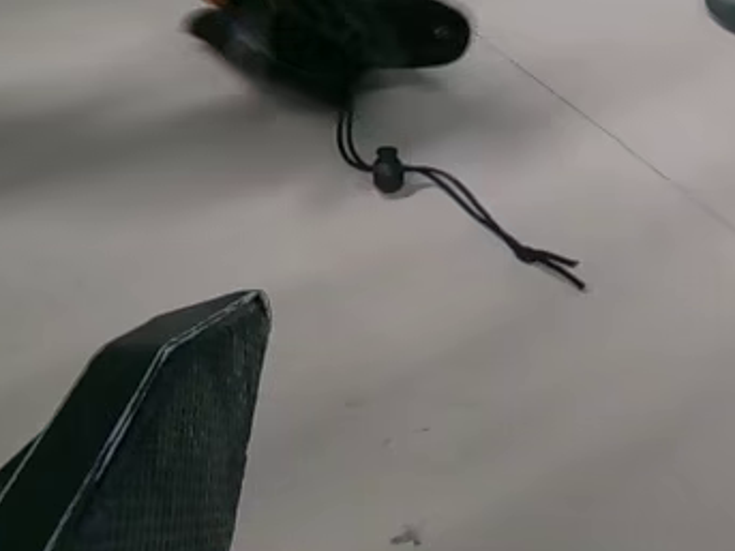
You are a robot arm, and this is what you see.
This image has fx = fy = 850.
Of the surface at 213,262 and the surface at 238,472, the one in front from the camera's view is the surface at 238,472.
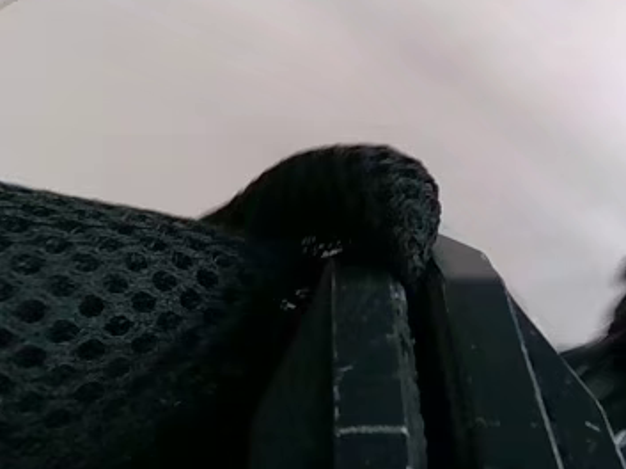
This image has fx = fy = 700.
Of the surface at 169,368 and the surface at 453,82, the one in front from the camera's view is the surface at 169,368.
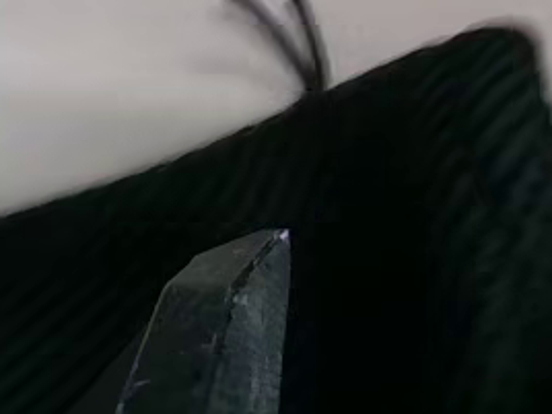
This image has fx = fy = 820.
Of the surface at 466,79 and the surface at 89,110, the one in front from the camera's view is the surface at 466,79.
